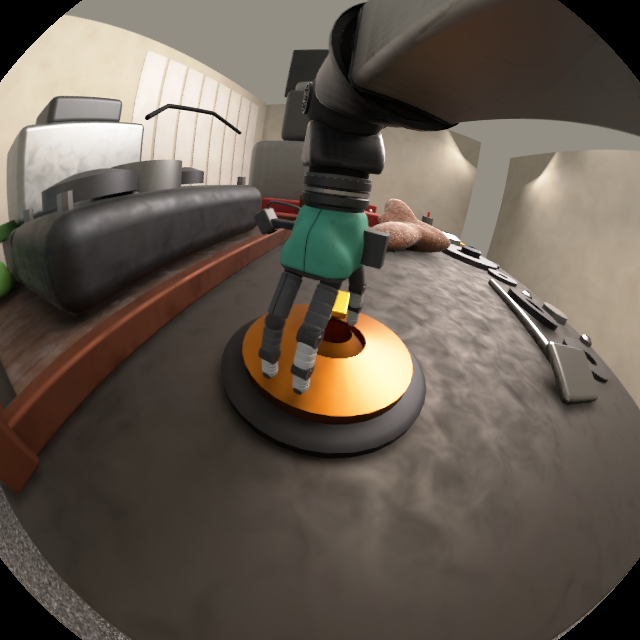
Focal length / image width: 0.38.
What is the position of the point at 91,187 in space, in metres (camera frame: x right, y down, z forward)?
(-0.471, -0.273, 0.278)

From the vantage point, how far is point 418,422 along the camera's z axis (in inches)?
10.32

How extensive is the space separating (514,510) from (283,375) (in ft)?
1.05

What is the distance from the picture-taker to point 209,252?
2.168ft

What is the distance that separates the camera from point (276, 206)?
1330 mm

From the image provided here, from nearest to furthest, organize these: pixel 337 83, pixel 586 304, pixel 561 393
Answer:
pixel 337 83 < pixel 561 393 < pixel 586 304

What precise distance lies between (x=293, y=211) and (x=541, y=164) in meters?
3.83

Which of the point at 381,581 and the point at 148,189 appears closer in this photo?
the point at 381,581

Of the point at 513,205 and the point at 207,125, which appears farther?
the point at 513,205

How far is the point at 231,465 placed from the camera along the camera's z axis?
18.9 cm

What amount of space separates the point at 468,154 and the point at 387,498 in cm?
472.6

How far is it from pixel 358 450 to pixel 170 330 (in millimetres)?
333

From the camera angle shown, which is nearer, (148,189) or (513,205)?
(148,189)

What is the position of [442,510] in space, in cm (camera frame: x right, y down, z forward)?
(12.1, 18.8, 16.2)

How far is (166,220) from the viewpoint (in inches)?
16.80

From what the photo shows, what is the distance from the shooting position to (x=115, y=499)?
0.385 ft

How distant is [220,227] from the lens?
2.152ft

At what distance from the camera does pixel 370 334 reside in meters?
0.33

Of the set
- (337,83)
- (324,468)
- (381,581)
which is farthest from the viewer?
(324,468)

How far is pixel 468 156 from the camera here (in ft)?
9.46

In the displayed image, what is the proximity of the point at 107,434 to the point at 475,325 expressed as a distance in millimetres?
726

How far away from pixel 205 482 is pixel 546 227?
3.90m

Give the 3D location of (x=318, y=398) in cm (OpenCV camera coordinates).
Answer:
(-0.2, 7.9, 23.3)
